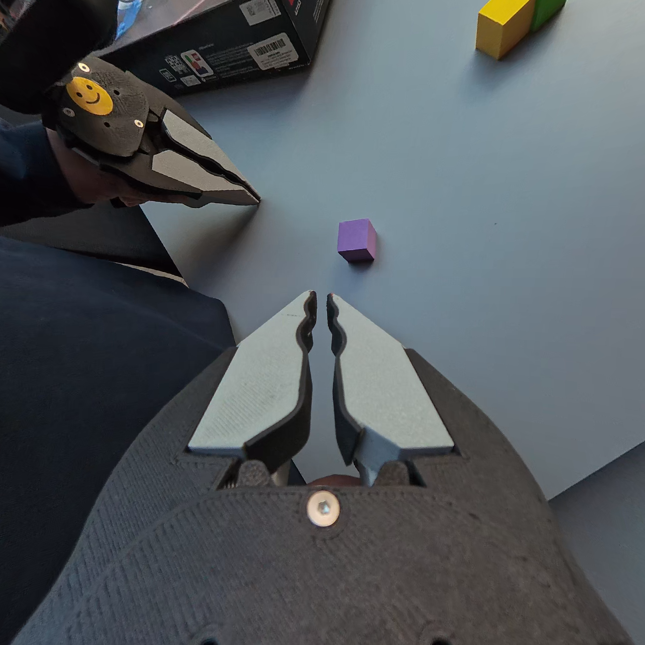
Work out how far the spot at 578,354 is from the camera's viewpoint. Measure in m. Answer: 0.17 metres
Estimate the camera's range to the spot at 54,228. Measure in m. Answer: 0.43 metres
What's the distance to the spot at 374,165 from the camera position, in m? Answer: 0.25 metres
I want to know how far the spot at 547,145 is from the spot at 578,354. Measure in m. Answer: 0.15 metres
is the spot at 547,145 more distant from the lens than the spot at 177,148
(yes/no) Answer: no
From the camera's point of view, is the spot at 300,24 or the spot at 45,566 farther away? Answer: the spot at 300,24
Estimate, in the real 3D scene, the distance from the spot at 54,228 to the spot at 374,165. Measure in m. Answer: 0.51 metres
